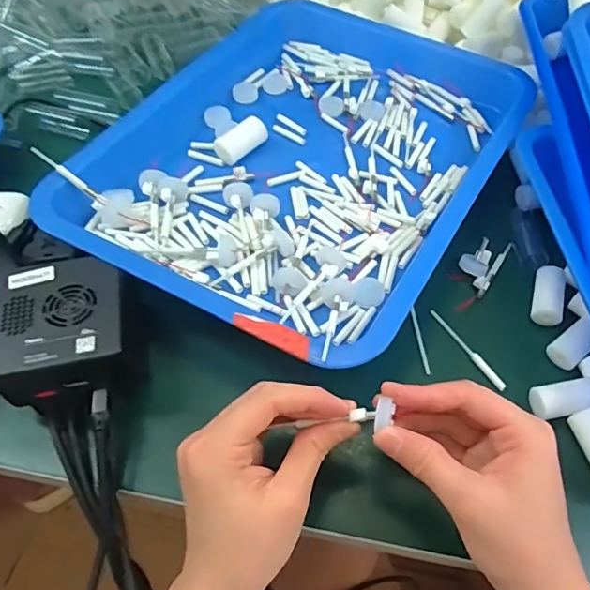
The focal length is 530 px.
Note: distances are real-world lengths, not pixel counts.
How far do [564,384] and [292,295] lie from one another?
18.1 cm

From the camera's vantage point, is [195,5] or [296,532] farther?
[195,5]

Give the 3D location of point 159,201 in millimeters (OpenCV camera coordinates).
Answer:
(-94, -65, 403)

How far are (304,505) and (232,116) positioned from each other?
32.6 cm

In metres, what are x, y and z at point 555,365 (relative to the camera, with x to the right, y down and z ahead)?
(0.171, 0.046, 0.324)

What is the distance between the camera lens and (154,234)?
0.390 m

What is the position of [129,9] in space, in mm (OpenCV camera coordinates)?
(-159, -281, 580)

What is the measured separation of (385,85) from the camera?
0.482m

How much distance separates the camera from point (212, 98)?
472mm

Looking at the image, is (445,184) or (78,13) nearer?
(445,184)

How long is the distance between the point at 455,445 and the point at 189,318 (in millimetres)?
189

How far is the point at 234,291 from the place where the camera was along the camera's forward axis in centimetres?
36.0

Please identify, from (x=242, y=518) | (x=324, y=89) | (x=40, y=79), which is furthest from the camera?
(x=40, y=79)

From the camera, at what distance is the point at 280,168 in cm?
42.7

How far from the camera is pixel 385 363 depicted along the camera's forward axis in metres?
0.341

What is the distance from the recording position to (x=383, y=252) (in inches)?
14.46

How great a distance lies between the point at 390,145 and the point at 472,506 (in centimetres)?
30.0

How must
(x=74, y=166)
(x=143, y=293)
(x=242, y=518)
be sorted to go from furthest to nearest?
1. (x=74, y=166)
2. (x=143, y=293)
3. (x=242, y=518)

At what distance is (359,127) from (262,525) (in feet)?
1.083

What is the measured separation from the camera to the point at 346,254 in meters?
0.365

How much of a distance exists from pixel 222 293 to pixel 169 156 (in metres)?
0.146

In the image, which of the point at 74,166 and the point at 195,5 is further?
the point at 195,5

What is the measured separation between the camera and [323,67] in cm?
50.2
